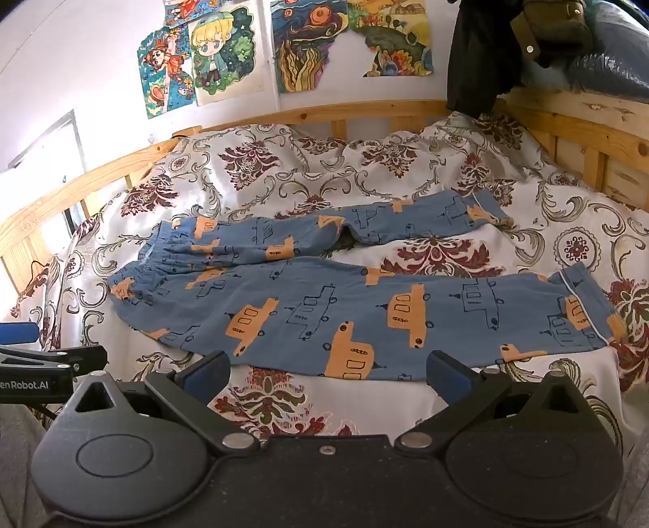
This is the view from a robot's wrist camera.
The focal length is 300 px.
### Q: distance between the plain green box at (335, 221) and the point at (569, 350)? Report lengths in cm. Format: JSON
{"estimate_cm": null}

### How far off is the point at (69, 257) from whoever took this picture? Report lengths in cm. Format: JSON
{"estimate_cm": 37.3}

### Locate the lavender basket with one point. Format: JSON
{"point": null}

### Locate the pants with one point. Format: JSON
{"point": [345, 308]}

